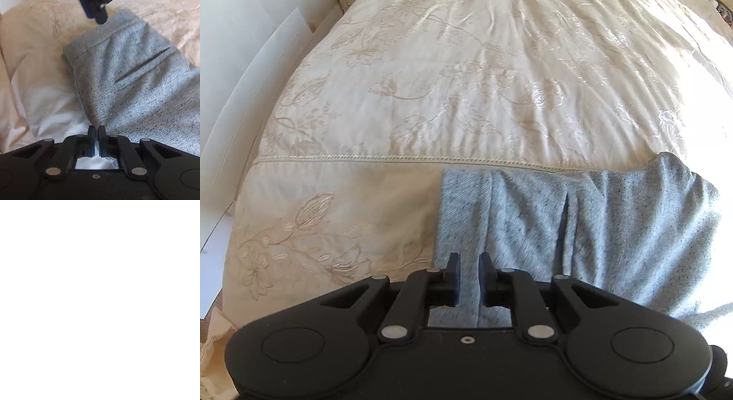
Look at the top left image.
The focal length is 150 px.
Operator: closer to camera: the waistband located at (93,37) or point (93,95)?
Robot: point (93,95)
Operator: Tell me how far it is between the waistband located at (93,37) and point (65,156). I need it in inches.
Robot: 8 in
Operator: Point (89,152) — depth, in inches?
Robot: 4 in
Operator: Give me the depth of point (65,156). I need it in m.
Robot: 0.07 m
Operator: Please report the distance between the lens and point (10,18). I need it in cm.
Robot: 27 cm
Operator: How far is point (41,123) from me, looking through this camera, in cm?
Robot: 19 cm
